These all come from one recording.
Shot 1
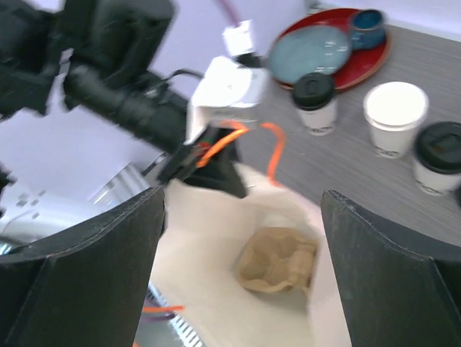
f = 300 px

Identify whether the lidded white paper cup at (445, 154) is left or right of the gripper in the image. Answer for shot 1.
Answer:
Right.
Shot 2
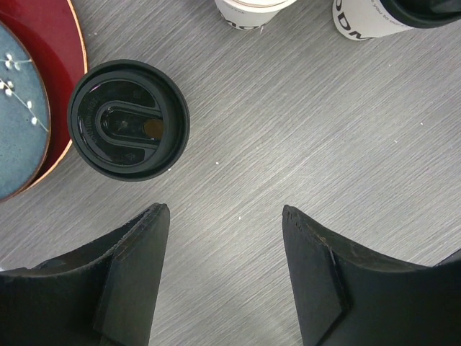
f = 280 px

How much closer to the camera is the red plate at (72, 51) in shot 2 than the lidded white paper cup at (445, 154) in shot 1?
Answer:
12.8 cm.
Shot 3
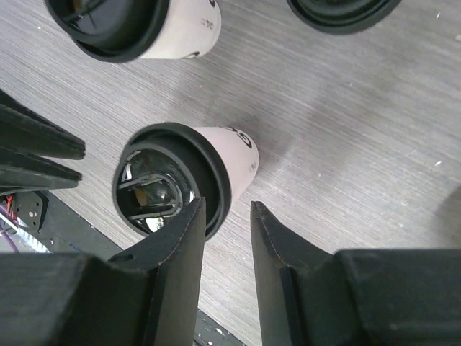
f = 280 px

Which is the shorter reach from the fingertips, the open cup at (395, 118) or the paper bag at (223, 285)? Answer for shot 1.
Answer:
The paper bag.
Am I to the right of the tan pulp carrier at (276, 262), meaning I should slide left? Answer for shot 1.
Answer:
No.
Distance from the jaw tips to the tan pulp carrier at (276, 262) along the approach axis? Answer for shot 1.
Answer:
9.4 cm.
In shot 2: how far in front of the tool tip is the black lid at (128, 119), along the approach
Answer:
7.5 cm.
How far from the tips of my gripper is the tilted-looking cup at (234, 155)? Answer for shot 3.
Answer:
6.5 cm.
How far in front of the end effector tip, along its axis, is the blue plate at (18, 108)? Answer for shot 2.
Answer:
16.1 cm.
